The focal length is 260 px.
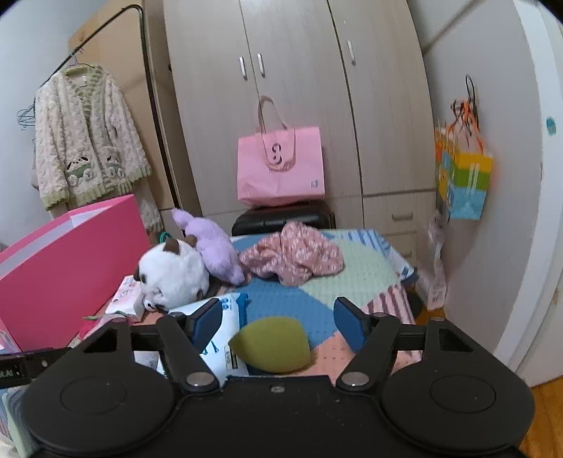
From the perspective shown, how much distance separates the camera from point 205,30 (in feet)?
2.61

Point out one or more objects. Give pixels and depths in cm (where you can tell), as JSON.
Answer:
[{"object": "floral cloth", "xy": [292, 257], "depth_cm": 27.1}, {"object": "white tissue pack", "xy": [225, 331]}, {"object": "green sponge", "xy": [271, 347], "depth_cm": 16.2}, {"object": "purple plush", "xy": [211, 247], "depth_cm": 27.6}, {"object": "pink tote bag", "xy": [280, 169], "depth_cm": 90.6}]

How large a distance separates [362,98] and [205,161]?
695mm

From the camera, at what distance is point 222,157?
1.03 meters

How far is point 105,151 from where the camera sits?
0.93 metres

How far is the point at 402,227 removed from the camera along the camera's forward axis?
1.07m

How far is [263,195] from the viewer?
92.2 centimetres

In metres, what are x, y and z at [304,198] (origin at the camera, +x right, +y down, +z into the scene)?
(0.097, -0.161, 0.913)

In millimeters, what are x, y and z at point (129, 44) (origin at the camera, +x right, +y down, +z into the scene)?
(-786, -1062, 917)

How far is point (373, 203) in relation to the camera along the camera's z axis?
1.04 metres

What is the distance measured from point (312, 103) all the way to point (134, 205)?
0.80 metres

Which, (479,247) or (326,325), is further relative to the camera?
(479,247)

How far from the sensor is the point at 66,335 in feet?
0.72

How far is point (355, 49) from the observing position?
77.9 centimetres

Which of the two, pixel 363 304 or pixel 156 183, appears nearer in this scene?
pixel 363 304

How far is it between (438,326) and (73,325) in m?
0.35

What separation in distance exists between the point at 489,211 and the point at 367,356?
77.1 centimetres

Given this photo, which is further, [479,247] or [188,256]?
[479,247]
